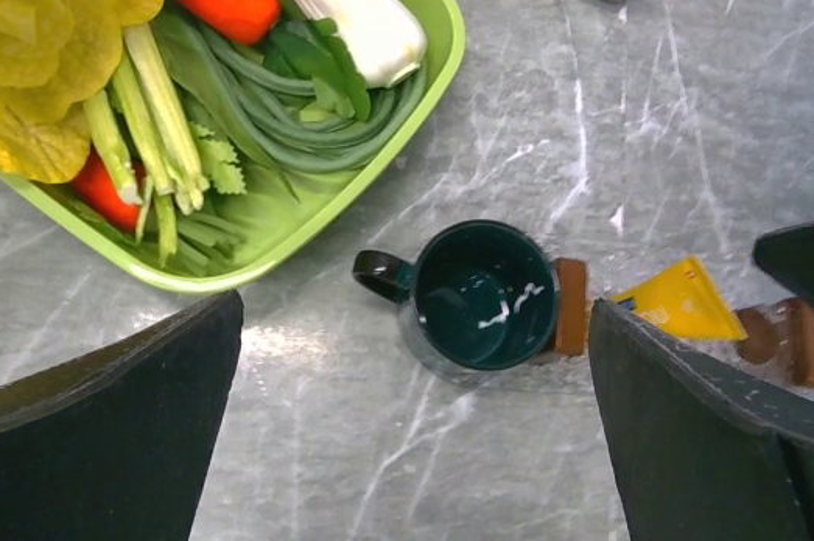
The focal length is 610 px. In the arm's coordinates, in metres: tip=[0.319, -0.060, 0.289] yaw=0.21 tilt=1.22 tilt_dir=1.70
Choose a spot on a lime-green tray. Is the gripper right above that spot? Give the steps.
Lime-green tray: pixel (279, 224)
Going straight down, the gripper lands at: (341, 394)
Offset right in the image ≈ -0.051 m
Offset up in the image ≈ 0.113 m
Image right, in the arm's axes = (cos(yaw), sin(yaw)) = (cos(0.21), sin(0.21)) = (0.978, 0.208)
Image up, in the arm's axes = (-sin(yaw), cos(yaw)) = (-0.208, 0.978)
Move = offset right × image right + offset up × image up = -0.051 × (0.978, 0.208) + 0.113 × (-0.208, 0.978) = (-0.073, 0.100) m
Target = tip + move = (0.319, -0.060) + (-0.073, 0.100) = (0.246, 0.040) m
Length of the move = √((-0.073)² + 0.100²) = 0.124 m
Lined up (within 0.02 m)? 0.124 ≥ 0.02, so no
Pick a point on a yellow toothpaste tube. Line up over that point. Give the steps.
Yellow toothpaste tube: pixel (680, 302)
Going straight down, the gripper lands at: (341, 394)
Offset right in the image ≈ 0.162 m
Offset up in the image ≈ 0.040 m
Image right, in the arm's axes = (cos(yaw), sin(yaw)) = (cos(0.21), sin(0.21)) = (0.978, 0.208)
Image up, in the arm's axes = (-sin(yaw), cos(yaw)) = (-0.208, 0.978)
Move = offset right × image right + offset up × image up = 0.162 × (0.978, 0.208) + 0.040 × (-0.208, 0.978) = (0.150, 0.073) m
Target = tip + move = (0.319, -0.060) + (0.150, 0.073) = (0.469, 0.013) m
Length of the move = √(0.150² + 0.073²) = 0.167 m
Lined up already (within 0.02 m)? 0.167 ≥ 0.02, so no
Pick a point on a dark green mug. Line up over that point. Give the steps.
Dark green mug: pixel (477, 296)
Going straight down, the gripper lands at: (341, 394)
Offset right in the image ≈ 0.089 m
Offset up in the image ≈ 0.069 m
Image right, in the arm's axes = (cos(yaw), sin(yaw)) = (cos(0.21), sin(0.21)) = (0.978, 0.208)
Image up, in the arm's axes = (-sin(yaw), cos(yaw)) = (-0.208, 0.978)
Move = offset right × image right + offset up × image up = 0.089 × (0.978, 0.208) + 0.069 × (-0.208, 0.978) = (0.073, 0.086) m
Target = tip + move = (0.319, -0.060) + (0.073, 0.086) = (0.392, 0.026) m
Length of the move = √(0.073² + 0.086²) = 0.113 m
Lined up already (within 0.02 m)? 0.113 ≥ 0.02, so no
